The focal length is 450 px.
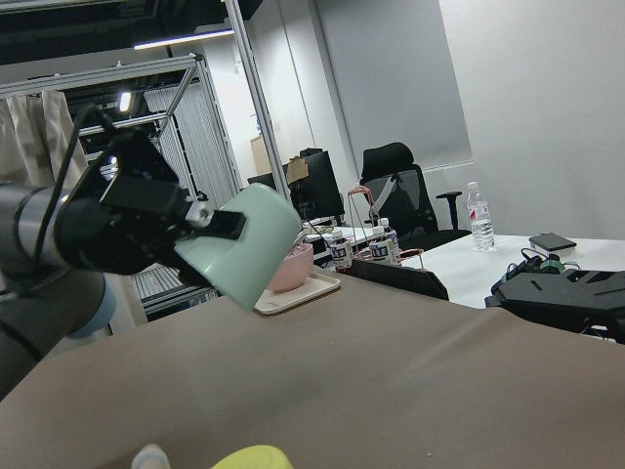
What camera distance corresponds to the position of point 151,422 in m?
0.70

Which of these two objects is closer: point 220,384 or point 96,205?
point 96,205

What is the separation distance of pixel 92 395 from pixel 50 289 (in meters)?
0.51

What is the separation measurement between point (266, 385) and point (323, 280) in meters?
0.55

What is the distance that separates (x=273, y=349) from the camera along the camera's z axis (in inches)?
33.90

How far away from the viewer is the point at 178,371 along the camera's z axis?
879mm

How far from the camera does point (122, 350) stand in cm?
112.0

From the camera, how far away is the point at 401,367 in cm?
65.4

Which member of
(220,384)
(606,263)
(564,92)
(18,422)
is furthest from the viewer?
(564,92)

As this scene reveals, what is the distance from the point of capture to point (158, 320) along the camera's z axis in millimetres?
1311

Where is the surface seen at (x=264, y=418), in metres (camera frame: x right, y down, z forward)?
(-0.068, 0.255, 0.621)

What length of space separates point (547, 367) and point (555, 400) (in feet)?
0.23

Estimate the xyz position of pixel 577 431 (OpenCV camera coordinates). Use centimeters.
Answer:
(25.7, 19.3, 43.8)

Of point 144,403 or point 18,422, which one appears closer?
point 144,403

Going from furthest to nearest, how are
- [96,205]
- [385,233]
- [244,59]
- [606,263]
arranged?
[244,59], [385,233], [606,263], [96,205]

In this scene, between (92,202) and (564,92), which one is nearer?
(92,202)

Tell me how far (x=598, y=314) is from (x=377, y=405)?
33.7 centimetres

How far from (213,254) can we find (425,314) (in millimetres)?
512

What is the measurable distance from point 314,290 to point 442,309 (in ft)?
1.35

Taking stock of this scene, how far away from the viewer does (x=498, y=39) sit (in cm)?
277.2

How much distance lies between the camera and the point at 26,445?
0.74 metres

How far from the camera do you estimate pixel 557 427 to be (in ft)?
1.48

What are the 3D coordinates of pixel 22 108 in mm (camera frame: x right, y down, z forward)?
(-1075, -459, 1664)
